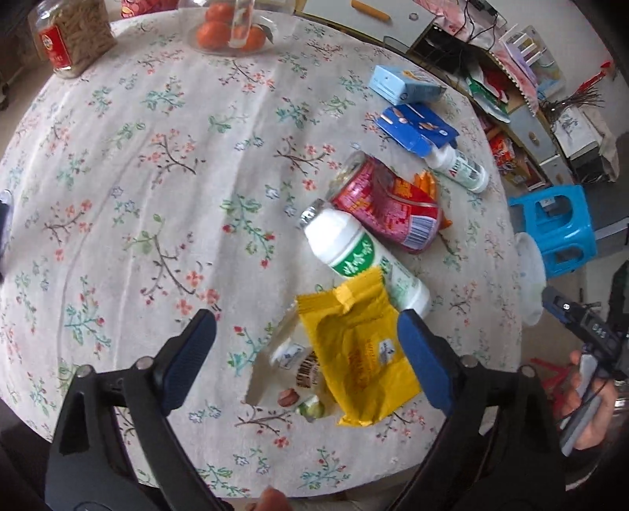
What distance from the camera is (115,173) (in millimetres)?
139

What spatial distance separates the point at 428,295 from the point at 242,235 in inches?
5.53

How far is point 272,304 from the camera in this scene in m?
0.16

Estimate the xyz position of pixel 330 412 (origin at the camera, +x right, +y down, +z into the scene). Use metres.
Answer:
(0.017, 0.115, 0.139)

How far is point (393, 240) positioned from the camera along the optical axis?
16.7 centimetres

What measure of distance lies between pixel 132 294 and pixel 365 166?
0.589 feet

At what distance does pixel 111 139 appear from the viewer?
0.464ft

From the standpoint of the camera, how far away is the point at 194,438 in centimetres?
11.4

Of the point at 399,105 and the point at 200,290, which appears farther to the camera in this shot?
the point at 399,105

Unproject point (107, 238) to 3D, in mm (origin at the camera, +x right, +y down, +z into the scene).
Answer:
(-140, -6, 129)

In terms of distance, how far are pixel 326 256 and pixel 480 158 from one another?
1.123 feet

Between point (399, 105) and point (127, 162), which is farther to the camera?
point (399, 105)

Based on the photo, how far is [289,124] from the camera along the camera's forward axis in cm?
19.3

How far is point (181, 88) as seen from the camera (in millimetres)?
170

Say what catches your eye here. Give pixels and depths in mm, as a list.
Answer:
- yellow wrapper [358,354]: 138 mm

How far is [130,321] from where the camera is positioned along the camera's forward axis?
123 mm

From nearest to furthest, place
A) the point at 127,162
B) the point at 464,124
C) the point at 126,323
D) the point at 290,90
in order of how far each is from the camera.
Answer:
the point at 126,323 → the point at 127,162 → the point at 290,90 → the point at 464,124

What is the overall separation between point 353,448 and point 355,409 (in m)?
0.06
